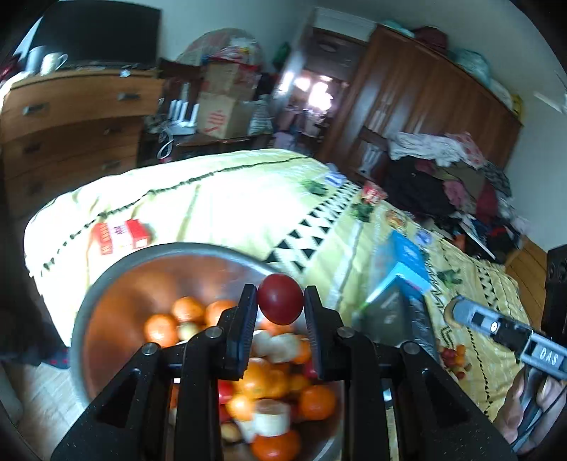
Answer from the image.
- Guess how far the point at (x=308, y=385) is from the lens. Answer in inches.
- 7.7 inches
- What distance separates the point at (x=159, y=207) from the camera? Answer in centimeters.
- 39.9 centimeters
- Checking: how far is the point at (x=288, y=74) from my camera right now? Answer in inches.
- 79.0 inches
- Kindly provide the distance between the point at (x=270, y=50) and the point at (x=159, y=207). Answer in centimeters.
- 241.5 centimeters
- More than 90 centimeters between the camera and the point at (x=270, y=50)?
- yes
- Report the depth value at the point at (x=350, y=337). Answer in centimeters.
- 7.4 centimeters
